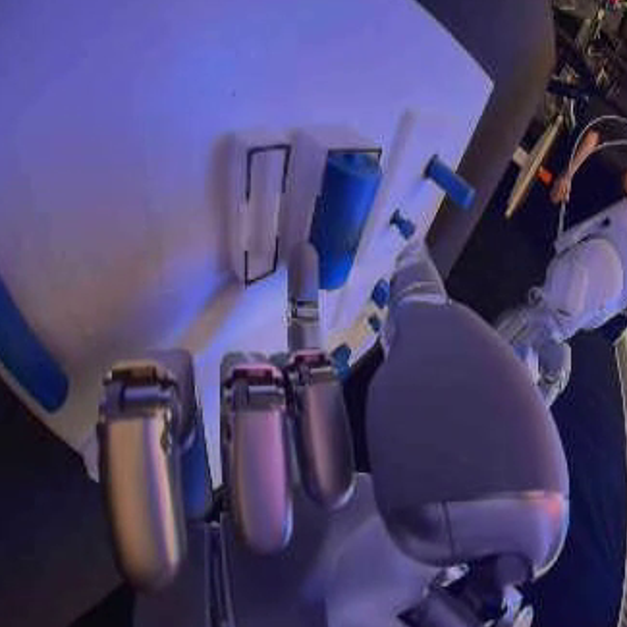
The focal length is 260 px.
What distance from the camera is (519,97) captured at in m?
0.269

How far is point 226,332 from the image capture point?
15.3cm

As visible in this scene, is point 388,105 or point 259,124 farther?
point 388,105

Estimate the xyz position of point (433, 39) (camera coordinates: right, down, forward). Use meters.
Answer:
(0.067, -0.137, 0.115)

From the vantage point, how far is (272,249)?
12.5 centimetres

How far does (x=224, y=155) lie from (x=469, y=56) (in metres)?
0.199

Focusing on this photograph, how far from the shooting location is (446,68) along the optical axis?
138 mm

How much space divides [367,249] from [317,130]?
0.364 feet

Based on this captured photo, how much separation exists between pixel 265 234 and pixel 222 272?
0.028 meters

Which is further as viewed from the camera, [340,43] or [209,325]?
[209,325]

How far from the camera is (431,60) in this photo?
126mm

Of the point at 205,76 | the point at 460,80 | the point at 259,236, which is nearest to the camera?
the point at 205,76

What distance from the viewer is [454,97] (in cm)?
16.5

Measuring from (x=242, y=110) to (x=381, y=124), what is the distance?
0.088 meters

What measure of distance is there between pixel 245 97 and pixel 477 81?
0.222m

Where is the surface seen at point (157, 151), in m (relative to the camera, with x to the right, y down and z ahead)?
(-0.054, -0.043, 0.075)

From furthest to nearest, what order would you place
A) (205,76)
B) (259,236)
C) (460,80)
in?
(460,80), (259,236), (205,76)

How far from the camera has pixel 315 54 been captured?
3.47 inches

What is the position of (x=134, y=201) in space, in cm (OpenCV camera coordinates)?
(-6.4, -3.1, 7.8)

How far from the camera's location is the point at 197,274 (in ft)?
0.383

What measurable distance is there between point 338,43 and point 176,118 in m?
0.071

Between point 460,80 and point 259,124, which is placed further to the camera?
point 460,80

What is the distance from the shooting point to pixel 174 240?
98mm
